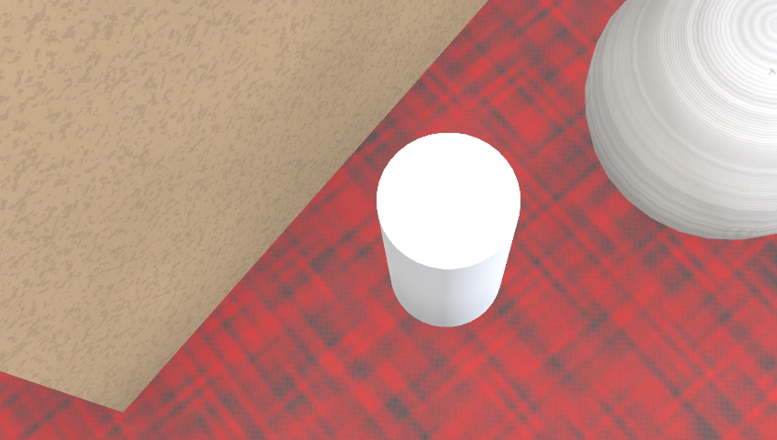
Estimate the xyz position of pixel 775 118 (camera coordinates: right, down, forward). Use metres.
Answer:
(0.083, -0.022, 0.204)

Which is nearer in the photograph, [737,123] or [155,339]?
[737,123]

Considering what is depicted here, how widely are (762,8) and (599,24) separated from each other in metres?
0.083

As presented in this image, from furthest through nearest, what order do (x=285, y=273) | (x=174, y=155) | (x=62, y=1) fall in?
(x=285, y=273) > (x=174, y=155) > (x=62, y=1)

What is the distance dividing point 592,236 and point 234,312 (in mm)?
103

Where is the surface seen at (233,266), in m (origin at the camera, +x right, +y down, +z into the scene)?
(-0.042, 0.013, 0.256)

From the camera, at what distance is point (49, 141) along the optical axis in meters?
0.151

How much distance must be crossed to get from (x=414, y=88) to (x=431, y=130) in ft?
0.048

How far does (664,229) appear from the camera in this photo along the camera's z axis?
267mm

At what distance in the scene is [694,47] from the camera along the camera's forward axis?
209 mm

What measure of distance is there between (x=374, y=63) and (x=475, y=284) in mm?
66

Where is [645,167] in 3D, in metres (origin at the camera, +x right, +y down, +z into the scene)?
(0.060, -0.012, 0.222)

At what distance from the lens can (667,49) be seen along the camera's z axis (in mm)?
213

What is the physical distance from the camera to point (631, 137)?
222mm

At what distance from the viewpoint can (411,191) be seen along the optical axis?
0.206m

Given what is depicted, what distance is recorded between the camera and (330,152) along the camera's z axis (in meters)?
0.262

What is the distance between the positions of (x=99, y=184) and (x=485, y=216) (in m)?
0.080

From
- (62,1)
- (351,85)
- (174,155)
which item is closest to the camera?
(62,1)

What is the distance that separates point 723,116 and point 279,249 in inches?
4.95

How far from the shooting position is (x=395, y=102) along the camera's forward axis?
0.920 feet

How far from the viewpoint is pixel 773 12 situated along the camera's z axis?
206 mm

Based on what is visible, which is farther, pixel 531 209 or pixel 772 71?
pixel 531 209
